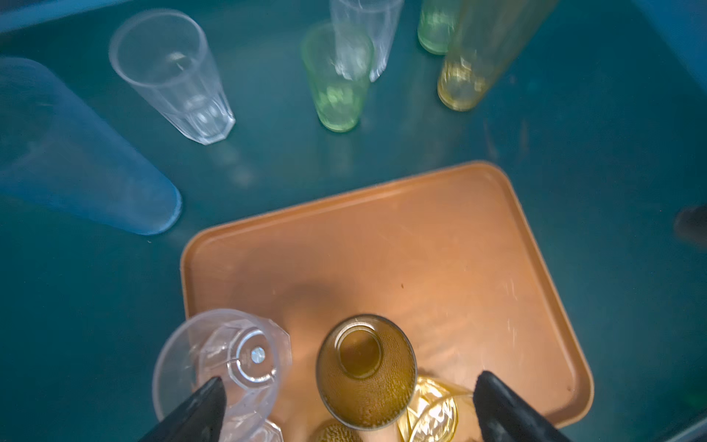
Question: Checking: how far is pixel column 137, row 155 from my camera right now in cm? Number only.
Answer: 21.9

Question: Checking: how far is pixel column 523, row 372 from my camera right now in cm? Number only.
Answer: 25.6

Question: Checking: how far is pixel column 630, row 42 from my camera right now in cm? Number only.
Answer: 37.4

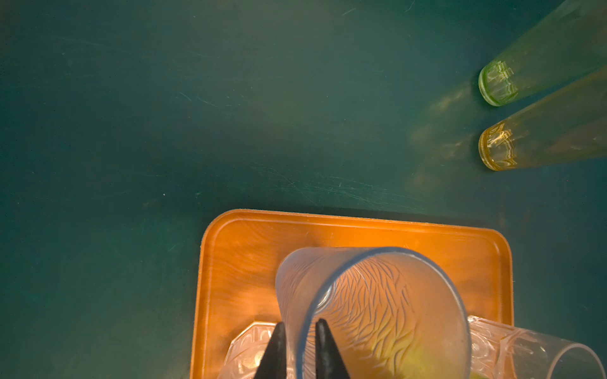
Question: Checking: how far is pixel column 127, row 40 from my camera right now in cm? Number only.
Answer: 20.1

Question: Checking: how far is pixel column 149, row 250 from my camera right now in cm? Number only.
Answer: 19.2

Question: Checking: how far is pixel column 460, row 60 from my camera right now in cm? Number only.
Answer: 29.9

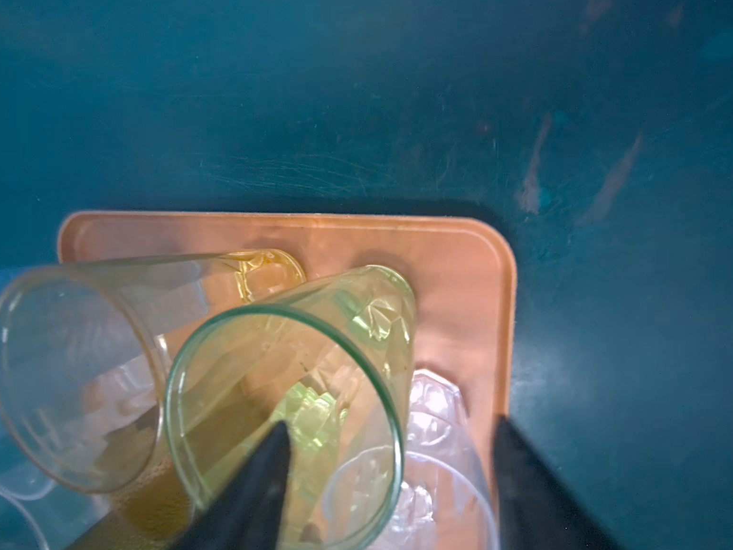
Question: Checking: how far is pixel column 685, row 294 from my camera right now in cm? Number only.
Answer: 18.6

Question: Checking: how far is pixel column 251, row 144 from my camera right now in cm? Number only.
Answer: 24.2

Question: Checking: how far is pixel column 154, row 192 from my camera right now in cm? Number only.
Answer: 27.4

